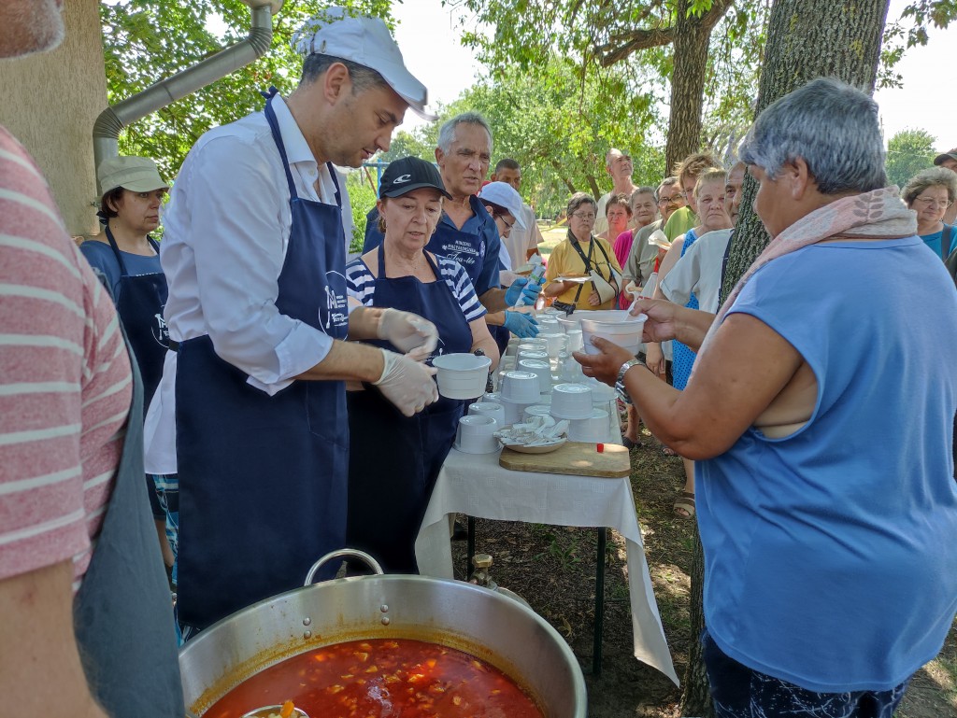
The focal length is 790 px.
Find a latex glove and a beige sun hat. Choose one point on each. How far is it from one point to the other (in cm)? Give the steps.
Latex glove: at (407, 383), depth ~ 146.5 cm
Beige sun hat: at (129, 175), depth ~ 216.0 cm
Offset in the image plane ~ 98.8 cm
Depth offset = 216.0 - 146.5 = 69.5 cm
Straight-line distance = sqrt(offset in the image plane**2 + depth offset**2) = sqrt(98.8**2 + 69.5**2) = 120.8 cm
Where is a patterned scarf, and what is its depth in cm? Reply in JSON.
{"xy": [832, 225], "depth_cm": 108.6}
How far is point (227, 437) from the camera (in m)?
1.33
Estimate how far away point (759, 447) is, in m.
1.14
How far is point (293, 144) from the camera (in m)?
1.34
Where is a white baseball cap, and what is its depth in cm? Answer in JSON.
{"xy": [363, 50], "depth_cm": 131.4}
